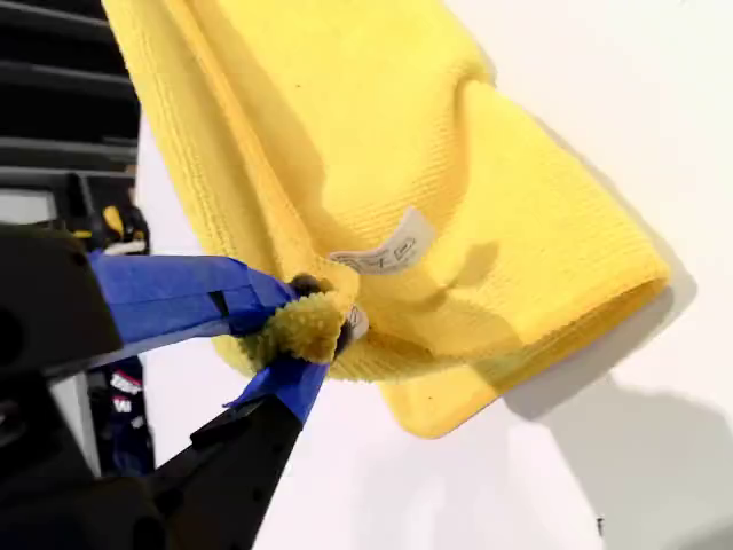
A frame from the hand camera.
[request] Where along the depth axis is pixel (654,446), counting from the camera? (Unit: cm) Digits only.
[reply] 15.3
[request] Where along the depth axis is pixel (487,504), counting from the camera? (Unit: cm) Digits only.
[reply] 20.0
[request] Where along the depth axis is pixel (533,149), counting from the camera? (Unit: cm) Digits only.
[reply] 16.9
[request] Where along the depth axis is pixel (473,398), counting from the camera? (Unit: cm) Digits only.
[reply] 20.0
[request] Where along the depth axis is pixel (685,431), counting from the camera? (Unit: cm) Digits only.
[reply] 14.7
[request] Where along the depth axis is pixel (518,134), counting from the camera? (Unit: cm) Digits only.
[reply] 17.2
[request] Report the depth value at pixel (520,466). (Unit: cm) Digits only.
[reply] 18.8
